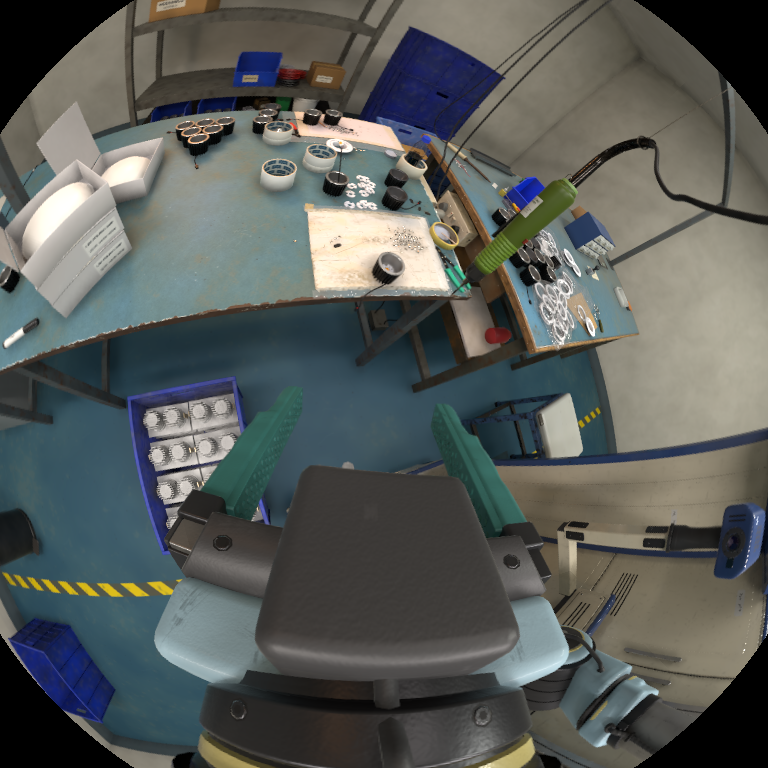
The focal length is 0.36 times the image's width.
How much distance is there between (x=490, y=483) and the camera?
97 millimetres

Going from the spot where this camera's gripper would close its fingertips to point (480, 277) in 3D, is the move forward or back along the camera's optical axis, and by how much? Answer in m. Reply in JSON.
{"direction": "forward", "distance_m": 0.245}

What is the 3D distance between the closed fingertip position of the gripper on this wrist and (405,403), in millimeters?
1234

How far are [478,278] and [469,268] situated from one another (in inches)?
0.87

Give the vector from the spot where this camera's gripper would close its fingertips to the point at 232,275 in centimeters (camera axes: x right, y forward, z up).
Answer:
(-27.2, 26.6, 21.6)

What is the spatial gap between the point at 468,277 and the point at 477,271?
0.069 ft

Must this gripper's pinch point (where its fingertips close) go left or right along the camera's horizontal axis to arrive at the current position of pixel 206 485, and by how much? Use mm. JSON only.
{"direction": "left", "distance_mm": 48}

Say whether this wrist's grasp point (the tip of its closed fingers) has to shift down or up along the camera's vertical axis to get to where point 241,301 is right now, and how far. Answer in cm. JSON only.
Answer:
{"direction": "up", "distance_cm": 16.2}

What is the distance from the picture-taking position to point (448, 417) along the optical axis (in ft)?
0.494

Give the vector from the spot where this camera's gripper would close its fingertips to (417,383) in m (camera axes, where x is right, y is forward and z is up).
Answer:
(0.177, 1.204, 0.017)

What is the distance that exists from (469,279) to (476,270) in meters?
0.023

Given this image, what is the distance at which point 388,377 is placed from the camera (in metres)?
1.385

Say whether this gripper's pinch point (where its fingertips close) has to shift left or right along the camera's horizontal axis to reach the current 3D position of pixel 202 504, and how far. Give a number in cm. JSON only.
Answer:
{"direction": "left", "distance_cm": 4.3}

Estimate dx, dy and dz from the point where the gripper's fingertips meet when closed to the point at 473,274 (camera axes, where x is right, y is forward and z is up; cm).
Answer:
(15.6, 24.3, 19.3)

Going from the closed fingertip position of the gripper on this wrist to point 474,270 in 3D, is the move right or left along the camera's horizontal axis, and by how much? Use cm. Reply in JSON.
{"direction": "right", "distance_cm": 15.7}

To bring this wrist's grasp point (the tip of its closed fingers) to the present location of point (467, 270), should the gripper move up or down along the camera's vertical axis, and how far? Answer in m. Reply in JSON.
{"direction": "up", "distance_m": 0.203}

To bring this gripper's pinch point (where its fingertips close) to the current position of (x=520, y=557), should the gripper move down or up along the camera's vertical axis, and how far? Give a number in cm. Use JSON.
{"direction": "down", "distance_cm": 2.9}

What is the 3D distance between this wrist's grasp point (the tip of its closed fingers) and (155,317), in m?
0.455

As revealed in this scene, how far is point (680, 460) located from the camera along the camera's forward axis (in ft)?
1.186

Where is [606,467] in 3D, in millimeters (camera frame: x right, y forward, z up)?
(611, 562, -229)
